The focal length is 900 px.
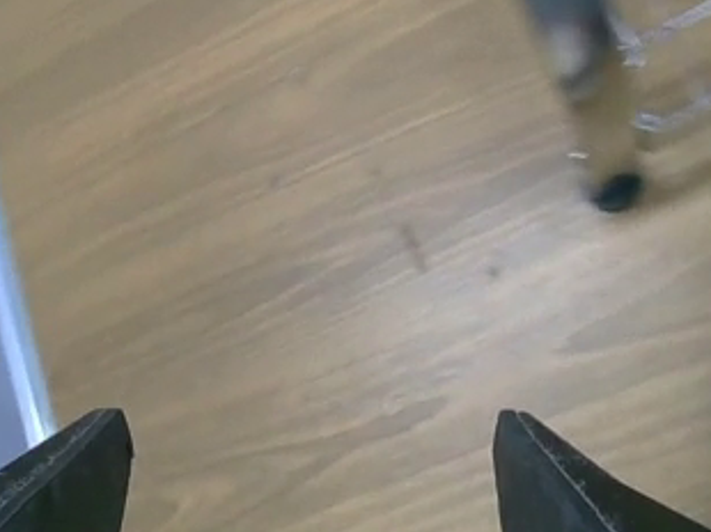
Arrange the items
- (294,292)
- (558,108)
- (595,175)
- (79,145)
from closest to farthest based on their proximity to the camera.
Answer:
(595,175), (558,108), (294,292), (79,145)

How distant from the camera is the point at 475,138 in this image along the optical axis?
38.5 centimetres

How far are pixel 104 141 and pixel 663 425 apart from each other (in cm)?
29.0

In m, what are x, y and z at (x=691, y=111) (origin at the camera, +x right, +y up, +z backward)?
(0.132, 0.061, -0.358)

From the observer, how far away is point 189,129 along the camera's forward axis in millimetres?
430

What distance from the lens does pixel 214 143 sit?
0.425 meters

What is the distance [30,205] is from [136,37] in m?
0.100

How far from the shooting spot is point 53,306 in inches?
17.50

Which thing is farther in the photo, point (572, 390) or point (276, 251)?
point (276, 251)

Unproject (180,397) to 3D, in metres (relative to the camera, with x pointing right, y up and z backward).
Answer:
(-0.082, -0.062, -0.416)

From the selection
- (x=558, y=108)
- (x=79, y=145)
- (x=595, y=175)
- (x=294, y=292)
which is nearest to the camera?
(x=595, y=175)

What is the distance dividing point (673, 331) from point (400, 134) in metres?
0.141

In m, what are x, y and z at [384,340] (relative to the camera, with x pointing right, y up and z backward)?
(0.012, -0.032, -0.387)

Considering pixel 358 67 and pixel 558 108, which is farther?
pixel 358 67

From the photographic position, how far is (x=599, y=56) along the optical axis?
226mm

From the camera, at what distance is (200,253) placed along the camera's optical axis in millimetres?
421

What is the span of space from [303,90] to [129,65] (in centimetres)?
9.5

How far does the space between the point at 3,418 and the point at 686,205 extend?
353 mm

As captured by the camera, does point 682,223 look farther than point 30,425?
No

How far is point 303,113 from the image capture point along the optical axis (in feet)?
1.351

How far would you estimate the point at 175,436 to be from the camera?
41.5cm

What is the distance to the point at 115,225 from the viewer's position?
17.22 inches

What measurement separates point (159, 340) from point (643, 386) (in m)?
0.218
